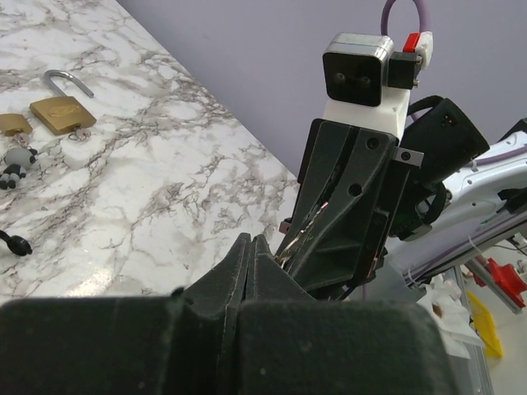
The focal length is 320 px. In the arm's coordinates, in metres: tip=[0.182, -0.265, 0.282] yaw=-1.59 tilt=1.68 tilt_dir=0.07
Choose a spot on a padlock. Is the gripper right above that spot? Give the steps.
Padlock: pixel (13, 123)
Going straight down, the gripper lands at: (89, 394)
Gap right in the picture: about -0.201 m
Gap up in the picture: about 0.255 m
Picture right, in the arm's axes = (cos(yaw), sin(yaw)) = (cos(-1.59), sin(-1.59)) = (-0.019, -1.000)
Picture up, in the arm's axes = (-sin(yaw), cos(yaw)) = (1.000, -0.019)
Move = gap right * picture right + gap up * picture up = -0.201 * (-0.019, -1.000) + 0.255 * (1.000, -0.019) = (0.259, 0.196) m
Target = tip + move = (0.182, -0.265) + (0.259, 0.196) = (0.441, -0.069) m
Distance to move = sqrt(0.259^2 + 0.196^2) = 0.325 m
Lined up (within 0.02 m)? 0.325 >= 0.02, so no
